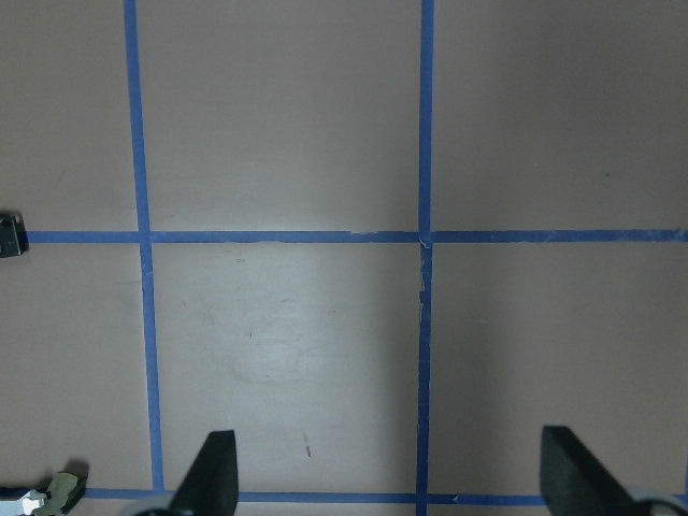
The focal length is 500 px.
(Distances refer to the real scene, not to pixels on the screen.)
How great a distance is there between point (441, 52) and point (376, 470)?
1.200 ft

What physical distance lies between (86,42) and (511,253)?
1.292 ft

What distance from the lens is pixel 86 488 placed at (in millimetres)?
462

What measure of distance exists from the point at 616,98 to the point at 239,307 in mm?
359

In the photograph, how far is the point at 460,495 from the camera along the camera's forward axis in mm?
454

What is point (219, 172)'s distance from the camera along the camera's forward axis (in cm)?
42.0

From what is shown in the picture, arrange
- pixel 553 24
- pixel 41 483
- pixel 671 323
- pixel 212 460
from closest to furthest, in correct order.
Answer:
pixel 212 460 < pixel 553 24 < pixel 671 323 < pixel 41 483

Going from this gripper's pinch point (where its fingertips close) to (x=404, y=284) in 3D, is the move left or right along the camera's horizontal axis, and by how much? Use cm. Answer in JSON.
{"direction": "right", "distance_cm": 3.7}

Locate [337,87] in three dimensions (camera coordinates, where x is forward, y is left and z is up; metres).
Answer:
(0.409, 0.008, 0.141)

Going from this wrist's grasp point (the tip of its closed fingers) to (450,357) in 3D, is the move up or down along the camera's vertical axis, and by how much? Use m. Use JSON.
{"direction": "down", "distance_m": 0.028}

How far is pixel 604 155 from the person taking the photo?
0.411 meters

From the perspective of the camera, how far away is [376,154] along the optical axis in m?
0.415

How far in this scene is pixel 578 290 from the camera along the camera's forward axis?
0.426 meters

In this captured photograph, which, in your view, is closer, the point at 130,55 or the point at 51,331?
the point at 130,55

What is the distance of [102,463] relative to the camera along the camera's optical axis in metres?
0.458

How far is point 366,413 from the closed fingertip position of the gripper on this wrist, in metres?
0.296

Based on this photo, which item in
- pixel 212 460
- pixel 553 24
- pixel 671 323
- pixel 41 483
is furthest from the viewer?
pixel 41 483

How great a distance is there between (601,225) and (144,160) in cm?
38.8

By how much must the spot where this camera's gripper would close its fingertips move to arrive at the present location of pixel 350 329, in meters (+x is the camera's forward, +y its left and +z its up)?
(0.275, 0.009, -0.003)

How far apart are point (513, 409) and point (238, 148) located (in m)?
0.329

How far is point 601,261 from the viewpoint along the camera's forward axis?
1.385ft

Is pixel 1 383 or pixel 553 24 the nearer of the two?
pixel 553 24

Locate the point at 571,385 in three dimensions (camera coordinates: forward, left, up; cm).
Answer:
(43.7, -19.7, -11.0)

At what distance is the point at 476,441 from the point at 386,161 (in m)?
0.260

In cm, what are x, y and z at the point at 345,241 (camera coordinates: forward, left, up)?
(42.5, 0.1, 1.6)

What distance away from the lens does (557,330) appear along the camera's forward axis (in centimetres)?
43.1

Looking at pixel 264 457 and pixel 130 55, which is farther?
pixel 264 457
